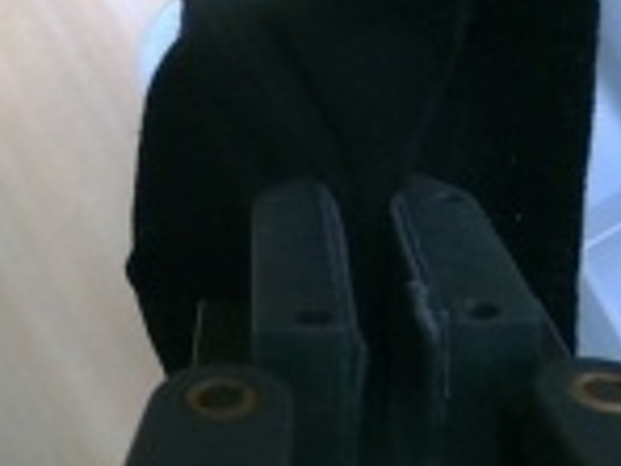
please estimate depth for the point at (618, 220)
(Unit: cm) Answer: 21.4
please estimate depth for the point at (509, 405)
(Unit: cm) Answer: 7.9
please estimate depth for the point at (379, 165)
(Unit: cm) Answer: 11.3
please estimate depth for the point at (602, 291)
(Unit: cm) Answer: 25.9
